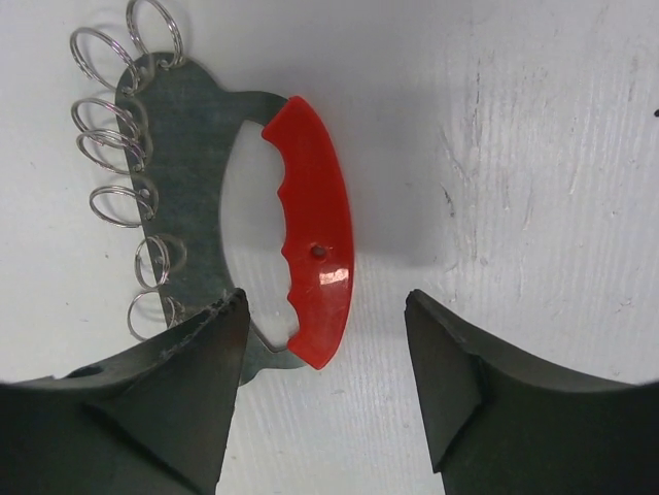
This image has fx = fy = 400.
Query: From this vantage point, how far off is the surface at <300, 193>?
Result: 15.6 cm
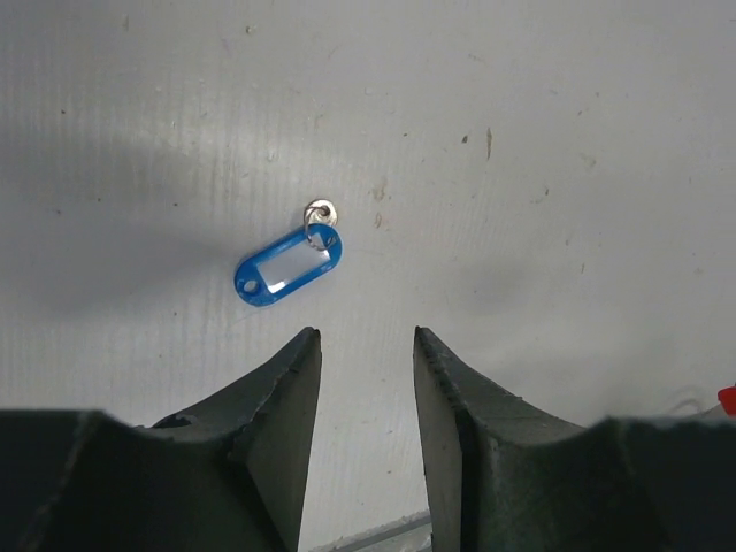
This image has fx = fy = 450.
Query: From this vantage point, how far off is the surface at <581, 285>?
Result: 30.8 cm
